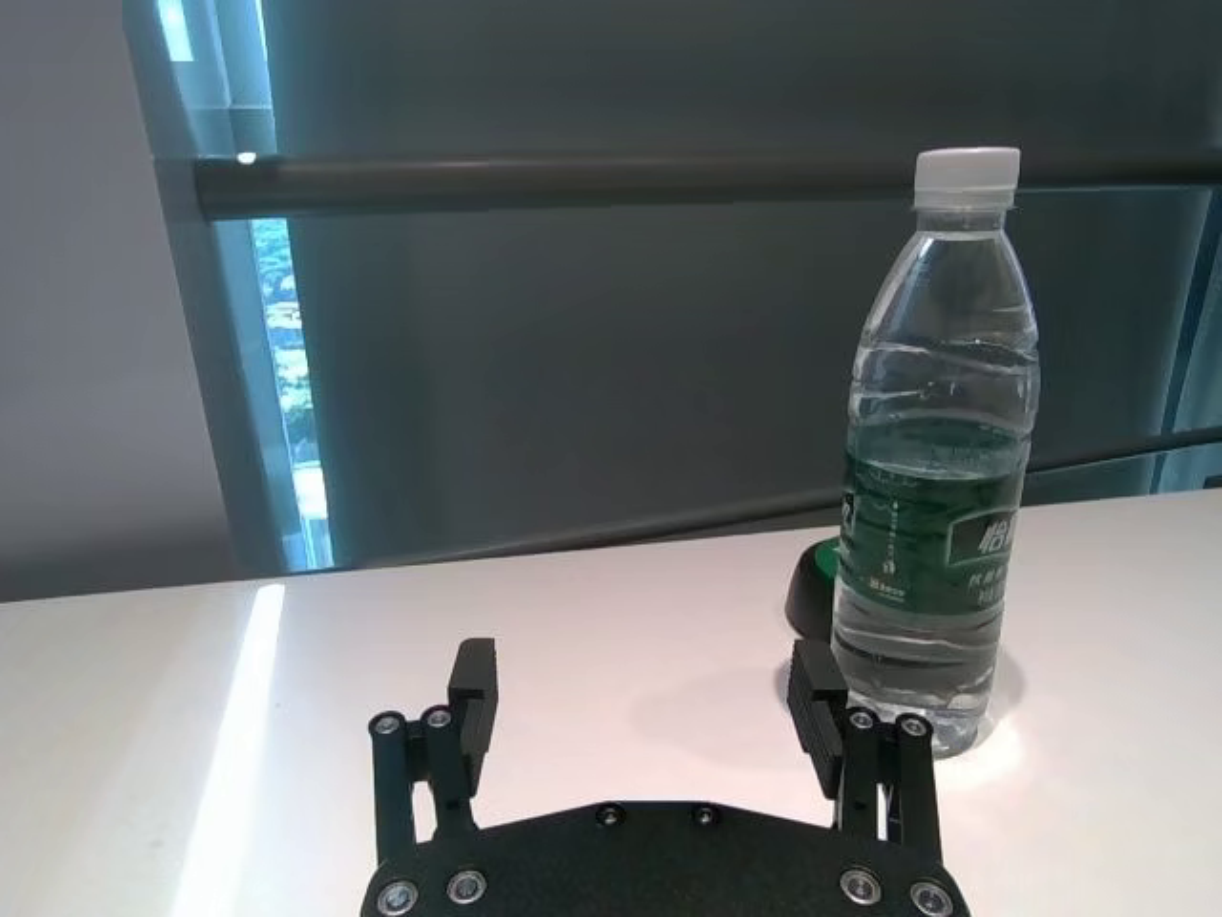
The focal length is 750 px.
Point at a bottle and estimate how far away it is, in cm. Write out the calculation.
Location: (944, 396)
Opposite edges: (848, 433), (1025, 459)
Size in pixels = √((1025 − 848)² + (459 − 433)²) = 179 px
True size ≈ 6.1 cm
Distance from the camera = focal length × true size / size in pixels = 750 × 6.1 / 179 = 25.6 cm
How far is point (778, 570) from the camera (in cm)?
44.9
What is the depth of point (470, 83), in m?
0.785
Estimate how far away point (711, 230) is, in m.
0.908
